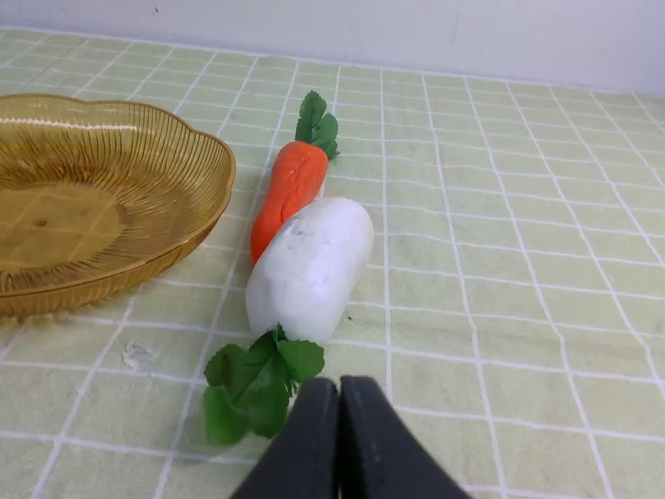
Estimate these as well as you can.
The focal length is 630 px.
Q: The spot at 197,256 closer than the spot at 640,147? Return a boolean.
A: True
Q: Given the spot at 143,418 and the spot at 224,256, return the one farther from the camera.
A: The spot at 224,256.
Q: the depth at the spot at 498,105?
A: 67.5 cm.
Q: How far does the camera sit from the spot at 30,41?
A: 70.3 cm.
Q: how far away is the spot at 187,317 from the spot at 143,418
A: 7.3 cm.
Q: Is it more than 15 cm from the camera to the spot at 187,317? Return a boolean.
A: True
